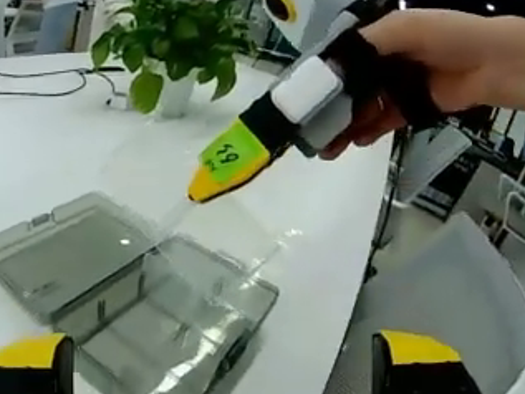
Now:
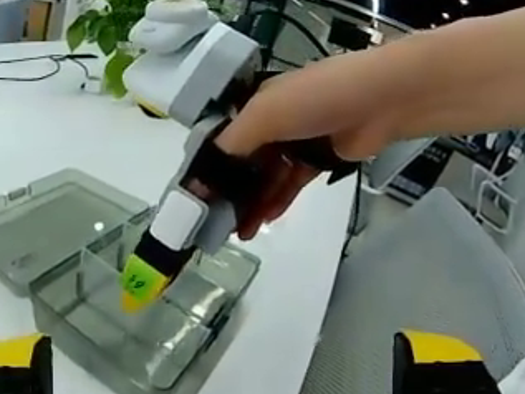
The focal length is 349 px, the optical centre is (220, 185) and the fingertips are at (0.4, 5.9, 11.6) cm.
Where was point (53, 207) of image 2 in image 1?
[77, 233]
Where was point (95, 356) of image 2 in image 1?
[113, 385]
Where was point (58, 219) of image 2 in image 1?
[81, 245]
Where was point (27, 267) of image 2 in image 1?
[49, 295]
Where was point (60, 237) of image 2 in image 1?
[82, 264]
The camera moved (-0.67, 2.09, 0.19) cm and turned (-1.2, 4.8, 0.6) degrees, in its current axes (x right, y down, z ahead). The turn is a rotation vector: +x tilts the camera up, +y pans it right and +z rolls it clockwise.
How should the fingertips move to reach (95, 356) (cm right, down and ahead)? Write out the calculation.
In image 1: (113, 385)
Lens distortion: too large to triangulate
Depth ≈ 18.1 cm
Right of the camera ≈ -7.5 cm
Down from the camera ≈ 10.3 cm
Offset = (right, down, depth) - fingertips = (-7.5, 10.3, 18.1) - (0.4, 5.9, 11.6) = (-7.9, 4.4, 6.5) cm
Would closing now pinch that exact spot? no
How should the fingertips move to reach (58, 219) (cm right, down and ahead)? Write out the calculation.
In image 1: (81, 245)
Lens distortion: too large to triangulate
Depth ≈ 29.9 cm
Right of the camera ≈ -15.0 cm
Down from the camera ≈ 3.2 cm
Offset = (right, down, depth) - fingertips = (-15.0, 3.2, 29.9) - (0.4, 5.9, 11.6) = (-15.4, -2.7, 18.3) cm
Would closing now pinch that exact spot? no
